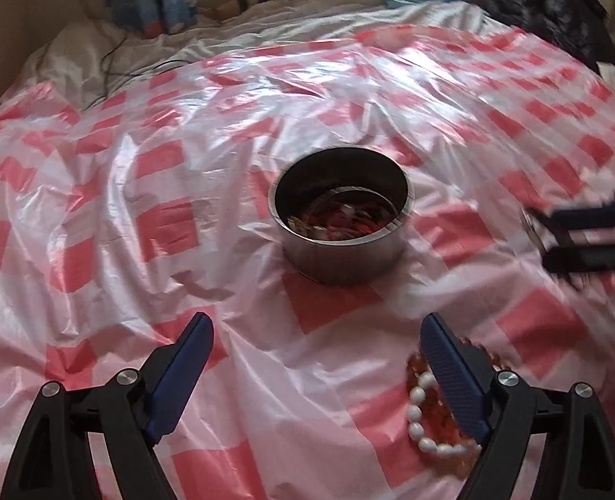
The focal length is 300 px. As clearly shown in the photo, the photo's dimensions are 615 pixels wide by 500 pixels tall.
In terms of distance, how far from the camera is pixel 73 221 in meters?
0.24

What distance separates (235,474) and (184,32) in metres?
0.90

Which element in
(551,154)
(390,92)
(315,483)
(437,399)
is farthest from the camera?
(390,92)

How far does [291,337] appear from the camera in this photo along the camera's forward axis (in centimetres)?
17.8

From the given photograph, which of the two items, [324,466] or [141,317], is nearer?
[324,466]

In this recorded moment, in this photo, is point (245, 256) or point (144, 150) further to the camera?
point (144, 150)

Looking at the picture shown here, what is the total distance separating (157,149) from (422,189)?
284mm

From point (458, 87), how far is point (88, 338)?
1.710ft

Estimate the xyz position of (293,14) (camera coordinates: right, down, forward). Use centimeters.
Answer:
(-4.4, -65.7, 65.0)

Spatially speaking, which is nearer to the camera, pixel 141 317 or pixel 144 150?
pixel 141 317

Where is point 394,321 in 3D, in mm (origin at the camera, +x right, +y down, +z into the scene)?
(52, 44, 173)

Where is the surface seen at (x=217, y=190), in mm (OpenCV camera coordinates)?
(-80, -52, 254)

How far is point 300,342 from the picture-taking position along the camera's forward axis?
0.573ft

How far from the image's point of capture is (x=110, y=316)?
0.598ft

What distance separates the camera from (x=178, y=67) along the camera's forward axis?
0.48 m

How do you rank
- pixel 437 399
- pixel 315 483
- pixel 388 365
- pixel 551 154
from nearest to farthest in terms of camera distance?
pixel 315 483 → pixel 437 399 → pixel 388 365 → pixel 551 154

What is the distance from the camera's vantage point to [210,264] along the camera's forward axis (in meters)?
0.22

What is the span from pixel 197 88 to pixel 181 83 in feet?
0.17

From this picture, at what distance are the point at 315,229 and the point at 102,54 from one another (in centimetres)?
74.1

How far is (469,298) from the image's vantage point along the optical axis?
0.561ft

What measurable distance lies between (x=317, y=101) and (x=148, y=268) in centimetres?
29.6

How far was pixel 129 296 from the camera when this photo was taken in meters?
0.20

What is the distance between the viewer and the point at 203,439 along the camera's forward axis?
12.8 cm
